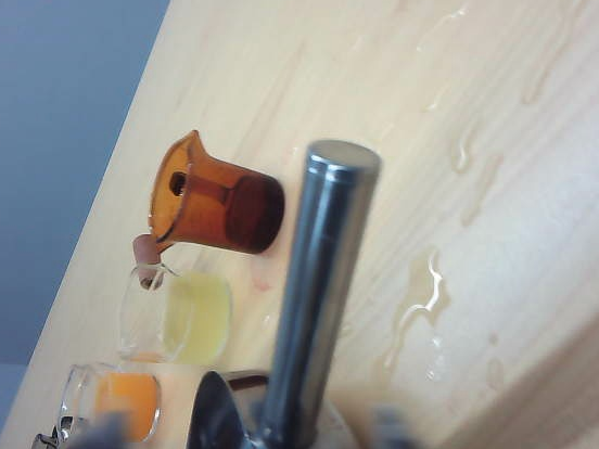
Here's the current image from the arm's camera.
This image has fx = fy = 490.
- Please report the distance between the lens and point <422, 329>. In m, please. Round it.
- The camera is separated from point <422, 329> by 0.19 metres.
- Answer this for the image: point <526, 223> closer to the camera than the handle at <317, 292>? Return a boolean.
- false
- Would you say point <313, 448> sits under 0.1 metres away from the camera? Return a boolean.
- false
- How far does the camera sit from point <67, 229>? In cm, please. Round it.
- Measured from the camera, point <67, 229> is 193 centimetres away.
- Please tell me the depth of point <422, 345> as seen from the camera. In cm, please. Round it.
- Point <422, 345> is at a depth of 18 centimetres.
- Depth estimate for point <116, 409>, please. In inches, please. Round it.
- The estimated depth of point <116, 409> from the camera is 14 inches.
